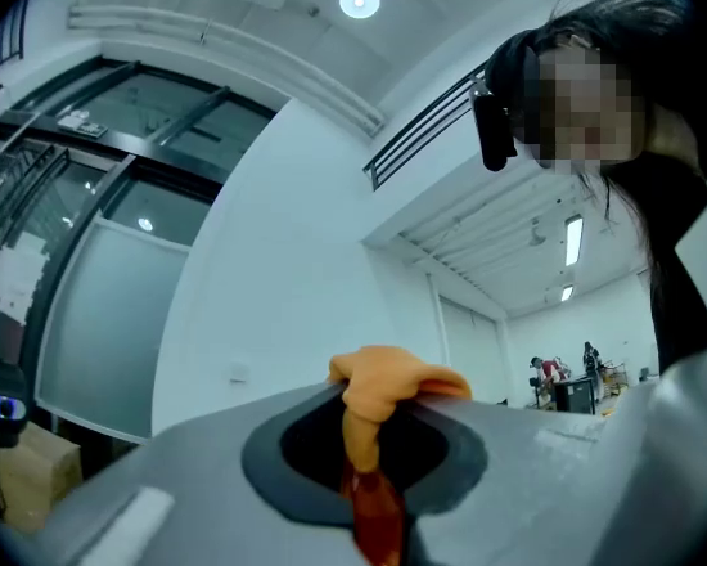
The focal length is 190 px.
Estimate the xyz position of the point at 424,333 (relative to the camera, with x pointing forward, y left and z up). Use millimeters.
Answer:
(1850, -718, -511)

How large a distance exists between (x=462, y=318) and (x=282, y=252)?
301.6 cm

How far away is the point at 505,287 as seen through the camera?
3.28 metres

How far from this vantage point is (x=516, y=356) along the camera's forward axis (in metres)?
3.92

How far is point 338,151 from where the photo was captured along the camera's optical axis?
216.8 cm

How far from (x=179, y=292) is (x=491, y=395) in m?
4.49

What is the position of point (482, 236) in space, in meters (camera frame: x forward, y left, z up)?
(1.962, -1.483, 0.544)

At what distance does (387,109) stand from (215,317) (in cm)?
351.6

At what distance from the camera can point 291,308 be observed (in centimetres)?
109.0

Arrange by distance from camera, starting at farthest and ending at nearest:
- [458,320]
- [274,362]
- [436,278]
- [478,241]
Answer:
[458,320], [436,278], [478,241], [274,362]

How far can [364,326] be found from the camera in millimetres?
1388

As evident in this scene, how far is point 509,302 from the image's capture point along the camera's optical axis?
408.8 centimetres

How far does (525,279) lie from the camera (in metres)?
2.96

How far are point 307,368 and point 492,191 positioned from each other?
2014 millimetres

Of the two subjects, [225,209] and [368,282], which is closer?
[225,209]

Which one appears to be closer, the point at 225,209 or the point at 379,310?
the point at 225,209

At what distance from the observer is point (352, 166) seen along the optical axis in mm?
2225

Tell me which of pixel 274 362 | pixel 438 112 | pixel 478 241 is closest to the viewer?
pixel 274 362

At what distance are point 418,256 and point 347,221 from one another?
0.91 metres

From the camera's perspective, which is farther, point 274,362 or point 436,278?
point 436,278

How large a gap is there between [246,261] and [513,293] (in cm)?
486.7

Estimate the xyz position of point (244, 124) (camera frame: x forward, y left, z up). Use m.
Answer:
(1.871, 1.373, 2.022)

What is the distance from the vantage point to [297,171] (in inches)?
61.29
